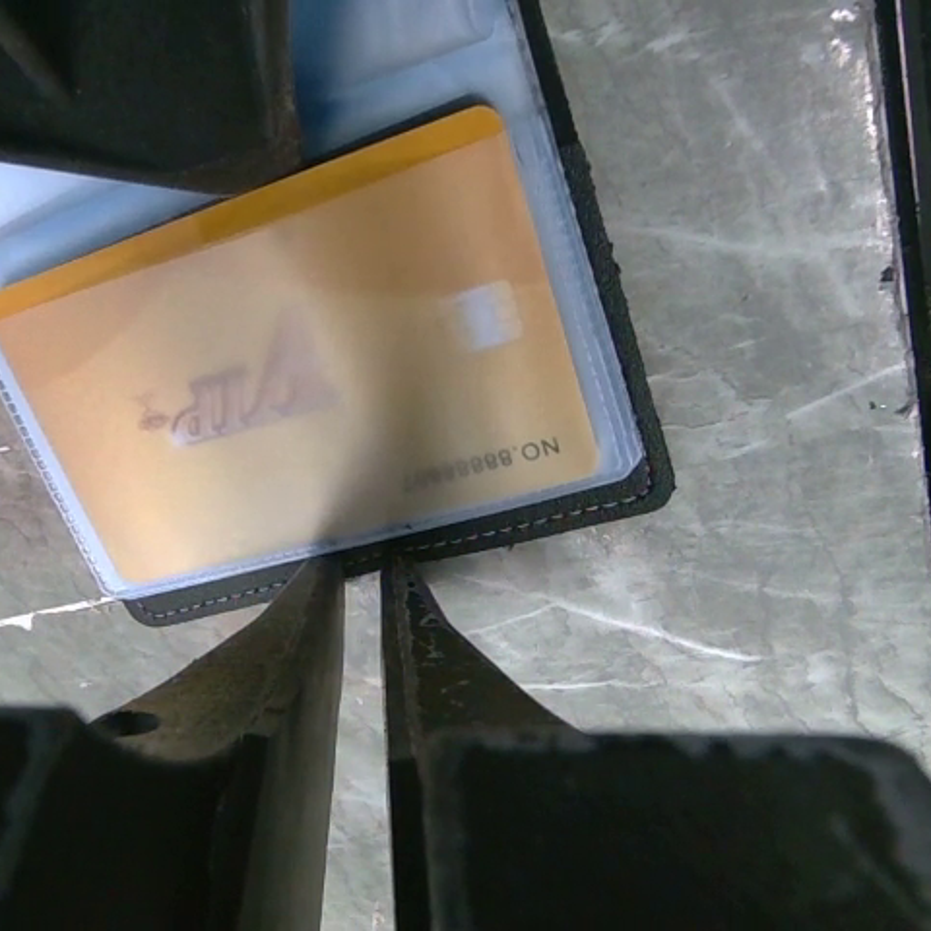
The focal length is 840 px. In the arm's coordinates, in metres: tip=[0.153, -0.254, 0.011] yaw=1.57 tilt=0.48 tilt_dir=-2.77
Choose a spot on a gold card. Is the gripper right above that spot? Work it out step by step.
Gold card: at (289, 363)
Spot straight below the gripper: (369, 557)
Error right in the picture ≈ -0.009 m
Error up in the picture ≈ 0.041 m
Picture right, in the arm's axes = (cos(yaw), sin(yaw)) = (cos(1.57), sin(1.57)) = (0.001, 1.000)
Picture up, in the arm's axes = (-sin(yaw), cos(yaw)) = (-1.000, 0.001)
Move = error right × picture right + error up × picture up = -0.009 × (0.001, 1.000) + 0.041 × (-1.000, 0.001) = (-0.041, -0.009) m
New position = tip + move = (0.153, -0.254) + (-0.041, -0.009) = (0.112, -0.263) m
Distance to move = √((-0.041)² + (-0.009)²) = 0.042 m
Lined up (within 0.02 m)? 0.042 ≥ 0.02, so no
